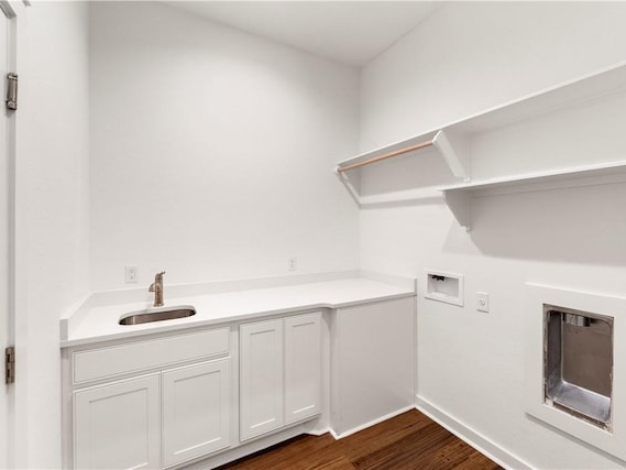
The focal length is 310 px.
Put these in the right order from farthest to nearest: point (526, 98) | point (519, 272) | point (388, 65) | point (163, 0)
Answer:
point (388, 65) > point (163, 0) > point (519, 272) > point (526, 98)

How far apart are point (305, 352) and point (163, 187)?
1425 millimetres

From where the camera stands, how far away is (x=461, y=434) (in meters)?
1.98

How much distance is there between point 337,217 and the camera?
2.76 m

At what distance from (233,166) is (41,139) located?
1.23 m

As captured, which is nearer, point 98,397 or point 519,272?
point 98,397

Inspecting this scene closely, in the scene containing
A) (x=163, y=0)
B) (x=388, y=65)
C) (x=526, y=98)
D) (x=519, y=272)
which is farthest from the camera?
(x=388, y=65)

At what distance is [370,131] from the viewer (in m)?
2.76

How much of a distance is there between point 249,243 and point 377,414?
1.51 metres

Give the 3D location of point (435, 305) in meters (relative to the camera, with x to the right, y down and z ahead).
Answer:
(0.86, 0.50, 2.17)

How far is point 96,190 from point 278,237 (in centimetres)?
124

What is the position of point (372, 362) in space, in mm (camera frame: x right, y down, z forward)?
(401, 864, 2082)

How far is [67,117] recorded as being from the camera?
4.72 ft

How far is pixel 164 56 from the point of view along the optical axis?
2.04 metres

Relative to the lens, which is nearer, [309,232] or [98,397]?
[98,397]

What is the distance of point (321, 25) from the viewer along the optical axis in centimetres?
228

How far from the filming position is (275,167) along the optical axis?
8.02 feet

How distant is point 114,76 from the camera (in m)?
1.90

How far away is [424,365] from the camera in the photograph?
7.41 ft

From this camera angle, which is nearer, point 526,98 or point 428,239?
point 526,98

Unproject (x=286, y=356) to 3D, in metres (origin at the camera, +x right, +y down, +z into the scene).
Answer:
(-0.16, 0.74, 1.87)

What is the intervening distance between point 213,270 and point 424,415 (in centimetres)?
183

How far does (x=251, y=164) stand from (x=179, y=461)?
1.88m
